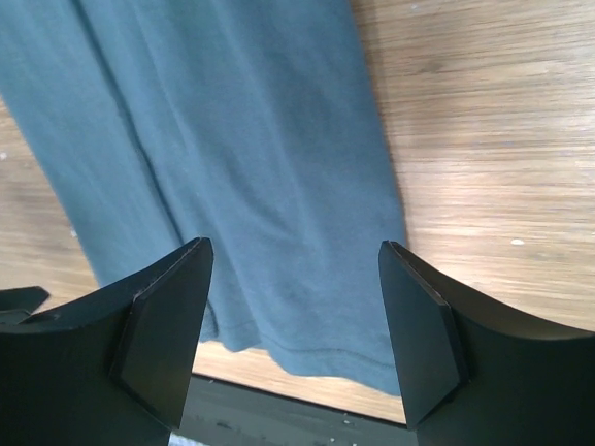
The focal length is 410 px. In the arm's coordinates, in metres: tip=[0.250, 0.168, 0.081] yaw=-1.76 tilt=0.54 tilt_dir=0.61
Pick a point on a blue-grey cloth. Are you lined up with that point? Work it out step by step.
Blue-grey cloth: pixel (186, 90)
Going straight down, the gripper lands at: (343, 181)
Gap right in the picture ≈ -0.087 m
Gap up in the picture ≈ 0.035 m
Picture right, in the arm's axes = (cos(yaw), sin(yaw)) = (cos(-1.76), sin(-1.76)) = (-0.188, -0.982)
Picture up, in the arm's axes = (-sin(yaw), cos(yaw)) = (0.982, -0.188)
Move = gap right * picture right + gap up * picture up = -0.087 * (-0.188, -0.982) + 0.035 * (0.982, -0.188) = (0.051, 0.079) m
Goal = tip + move = (0.250, 0.168) + (0.051, 0.079) = (0.301, 0.247) m
Length of the move = sqrt(0.051^2 + 0.079^2) = 0.094 m
Lined up (within 0.02 m)? 0.094 >= 0.02, so no
